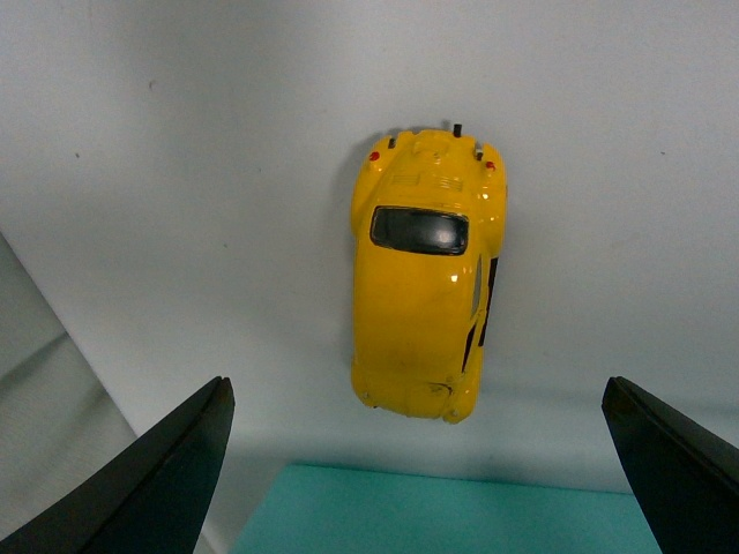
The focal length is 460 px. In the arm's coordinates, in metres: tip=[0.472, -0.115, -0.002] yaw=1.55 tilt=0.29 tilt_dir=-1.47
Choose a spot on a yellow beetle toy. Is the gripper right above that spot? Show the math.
Yellow beetle toy: pixel (422, 290)
Where the gripper would land: (431, 312)
Offset right in the picture ≈ -0.003 m
Offset up in the picture ≈ 0.005 m
Picture right, in the arm's axes = (cos(yaw), sin(yaw)) = (cos(1.55), sin(1.55)) = (0.021, 1.000)
Picture up, in the arm's axes = (-sin(yaw), cos(yaw)) = (-1.000, 0.021)
Move = offset right × picture right + offset up × picture up = -0.003 × (0.021, 1.000) + 0.005 × (-1.000, 0.021) = (-0.005, -0.003) m
New position = tip + move = (0.472, -0.115) + (-0.005, -0.003) = (0.467, -0.118) m
Length of the move = √((-0.005)² + (-0.003)²) = 0.006 m
Lined up (within 0.02 m)? 0.006 < 0.02, so yes
